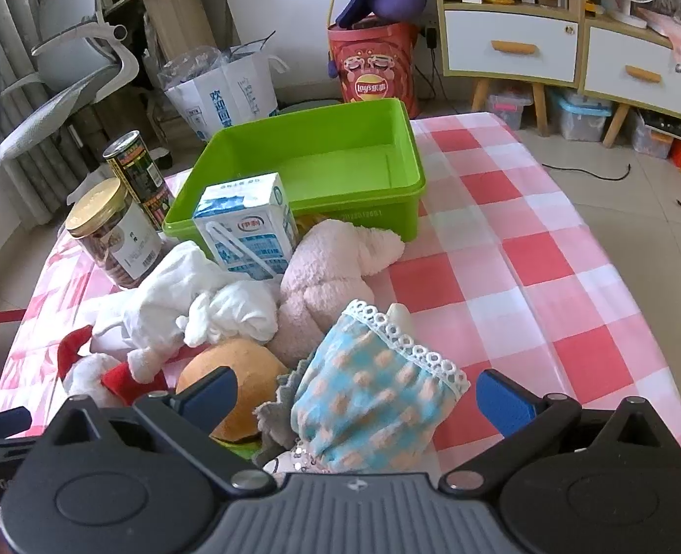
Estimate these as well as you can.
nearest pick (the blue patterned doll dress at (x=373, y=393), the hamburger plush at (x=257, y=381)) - the blue patterned doll dress
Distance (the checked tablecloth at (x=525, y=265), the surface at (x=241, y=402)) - 25.5 centimeters
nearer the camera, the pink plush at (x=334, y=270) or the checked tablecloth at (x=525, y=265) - the pink plush
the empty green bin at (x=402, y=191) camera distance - 28.9 centimeters
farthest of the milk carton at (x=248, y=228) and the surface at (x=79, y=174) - the surface at (x=79, y=174)
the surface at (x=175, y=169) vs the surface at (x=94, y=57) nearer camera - the surface at (x=94, y=57)
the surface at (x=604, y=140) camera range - 88.4 centimeters
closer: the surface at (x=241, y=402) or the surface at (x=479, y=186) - the surface at (x=241, y=402)
